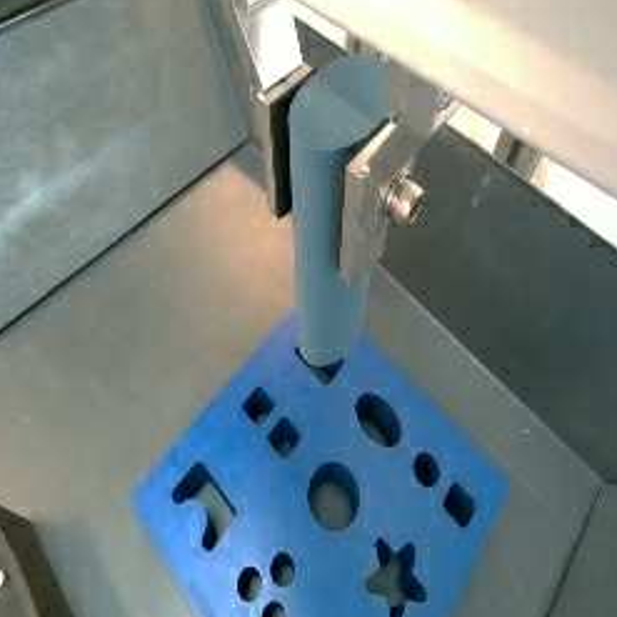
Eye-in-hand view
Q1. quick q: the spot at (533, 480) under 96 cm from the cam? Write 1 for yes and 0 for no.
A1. 1

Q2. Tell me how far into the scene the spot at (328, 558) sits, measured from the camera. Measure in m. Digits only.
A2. 0.304

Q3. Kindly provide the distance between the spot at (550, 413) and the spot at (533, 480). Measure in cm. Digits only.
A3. 5.6

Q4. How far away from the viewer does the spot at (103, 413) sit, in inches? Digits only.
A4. 15.5

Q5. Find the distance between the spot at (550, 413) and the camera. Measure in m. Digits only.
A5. 0.399

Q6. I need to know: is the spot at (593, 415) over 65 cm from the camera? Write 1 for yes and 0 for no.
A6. 0

